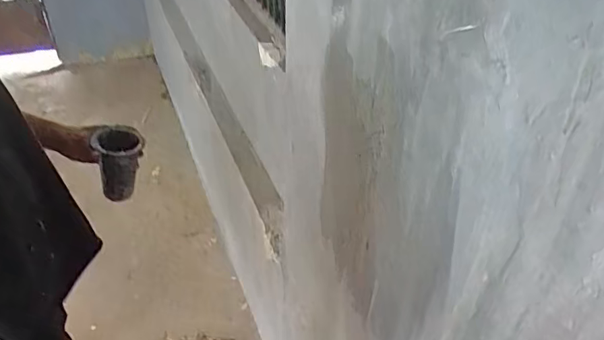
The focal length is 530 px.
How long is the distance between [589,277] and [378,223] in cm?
38.0

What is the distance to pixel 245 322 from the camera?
69.17 inches

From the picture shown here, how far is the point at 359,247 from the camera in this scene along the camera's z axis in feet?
2.62

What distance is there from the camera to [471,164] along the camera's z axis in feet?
1.56

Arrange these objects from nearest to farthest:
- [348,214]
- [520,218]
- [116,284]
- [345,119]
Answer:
[520,218]
[345,119]
[348,214]
[116,284]

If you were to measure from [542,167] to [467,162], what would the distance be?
0.10m

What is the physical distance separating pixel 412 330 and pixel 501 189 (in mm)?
281

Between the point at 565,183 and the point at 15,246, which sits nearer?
the point at 565,183

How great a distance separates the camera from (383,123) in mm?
625

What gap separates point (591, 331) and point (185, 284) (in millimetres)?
1697

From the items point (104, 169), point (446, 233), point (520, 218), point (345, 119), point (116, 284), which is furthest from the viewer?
point (116, 284)

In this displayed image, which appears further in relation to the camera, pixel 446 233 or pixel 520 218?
pixel 446 233

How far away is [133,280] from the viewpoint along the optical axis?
78.47 inches

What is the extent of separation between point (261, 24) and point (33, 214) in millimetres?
714

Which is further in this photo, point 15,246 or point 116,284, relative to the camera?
point 116,284

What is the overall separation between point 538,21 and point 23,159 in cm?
76.0

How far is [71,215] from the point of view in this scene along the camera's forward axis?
925 mm

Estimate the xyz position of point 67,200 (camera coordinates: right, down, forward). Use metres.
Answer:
(-0.409, 0.052, 0.923)

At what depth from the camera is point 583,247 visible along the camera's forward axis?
0.37 meters

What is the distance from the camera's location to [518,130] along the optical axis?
40.7cm

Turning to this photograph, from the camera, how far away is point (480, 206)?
48.1cm

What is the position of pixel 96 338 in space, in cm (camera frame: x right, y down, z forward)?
(-69.8, 57.2, 180.2)

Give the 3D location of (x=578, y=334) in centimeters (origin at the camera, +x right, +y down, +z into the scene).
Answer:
(20.4, 12.2, 39.1)
